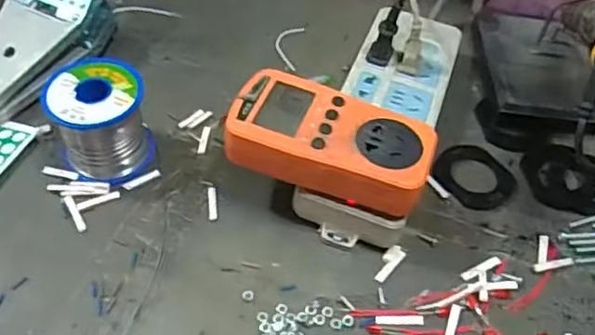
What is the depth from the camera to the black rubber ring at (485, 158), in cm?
44.7
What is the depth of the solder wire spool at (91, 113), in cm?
42.2
